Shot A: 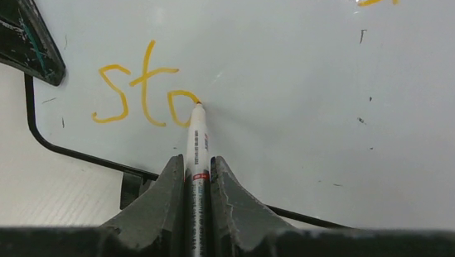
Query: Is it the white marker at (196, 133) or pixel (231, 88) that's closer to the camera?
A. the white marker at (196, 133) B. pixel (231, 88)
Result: A. the white marker at (196, 133)
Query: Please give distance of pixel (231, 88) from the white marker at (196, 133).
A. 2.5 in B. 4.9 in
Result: A. 2.5 in
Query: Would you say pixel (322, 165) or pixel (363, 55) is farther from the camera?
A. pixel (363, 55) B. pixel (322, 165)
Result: B. pixel (322, 165)
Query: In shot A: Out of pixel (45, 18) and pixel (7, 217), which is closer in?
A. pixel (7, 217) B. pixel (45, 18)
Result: B. pixel (45, 18)
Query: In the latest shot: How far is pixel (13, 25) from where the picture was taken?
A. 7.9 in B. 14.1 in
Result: A. 7.9 in
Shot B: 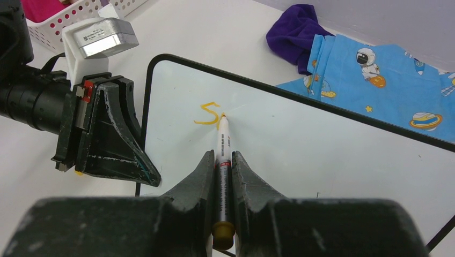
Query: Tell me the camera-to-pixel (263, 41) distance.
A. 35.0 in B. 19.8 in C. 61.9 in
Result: B. 19.8 in
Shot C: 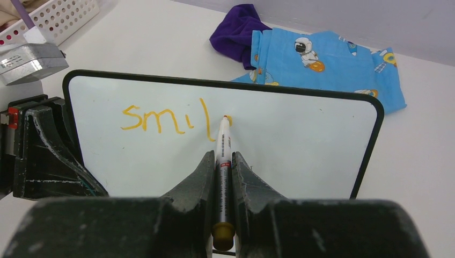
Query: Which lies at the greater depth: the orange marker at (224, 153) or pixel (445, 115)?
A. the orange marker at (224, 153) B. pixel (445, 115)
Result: B. pixel (445, 115)
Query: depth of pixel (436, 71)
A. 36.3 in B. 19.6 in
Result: B. 19.6 in
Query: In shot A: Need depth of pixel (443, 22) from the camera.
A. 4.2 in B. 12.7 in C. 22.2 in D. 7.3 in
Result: D. 7.3 in
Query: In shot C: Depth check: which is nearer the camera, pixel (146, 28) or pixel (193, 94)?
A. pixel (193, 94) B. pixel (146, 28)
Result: A. pixel (193, 94)
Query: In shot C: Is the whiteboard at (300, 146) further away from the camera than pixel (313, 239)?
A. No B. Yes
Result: B. Yes
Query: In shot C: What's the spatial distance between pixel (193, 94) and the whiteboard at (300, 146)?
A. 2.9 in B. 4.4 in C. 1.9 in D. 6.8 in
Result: B. 4.4 in
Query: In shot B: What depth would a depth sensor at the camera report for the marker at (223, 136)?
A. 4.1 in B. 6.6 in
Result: B. 6.6 in
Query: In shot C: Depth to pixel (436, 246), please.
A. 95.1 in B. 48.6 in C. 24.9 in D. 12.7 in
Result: D. 12.7 in
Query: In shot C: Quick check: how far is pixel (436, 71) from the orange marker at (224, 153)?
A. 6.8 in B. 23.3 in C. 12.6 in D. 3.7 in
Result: B. 23.3 in
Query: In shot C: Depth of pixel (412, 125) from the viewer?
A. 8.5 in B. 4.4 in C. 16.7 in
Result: C. 16.7 in
